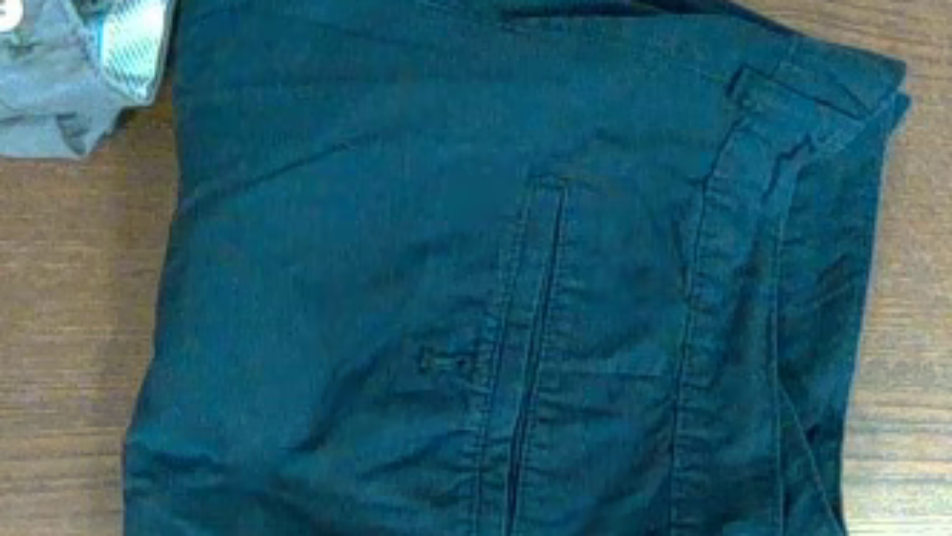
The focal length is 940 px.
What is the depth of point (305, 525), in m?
0.32
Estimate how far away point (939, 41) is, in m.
0.39
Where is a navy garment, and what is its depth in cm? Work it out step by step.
Location: (491, 422)
Opposite edges: (163, 282), (849, 365)
Apparent size = √((849 − 163)² + (365 − 282)²) = 691 px
Actual size ≈ 25.0 cm
Distance from the camera = focal length × actual size ÷ apparent size = 940 × 25.0 ÷ 691 = 34.0 cm
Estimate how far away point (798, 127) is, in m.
0.33
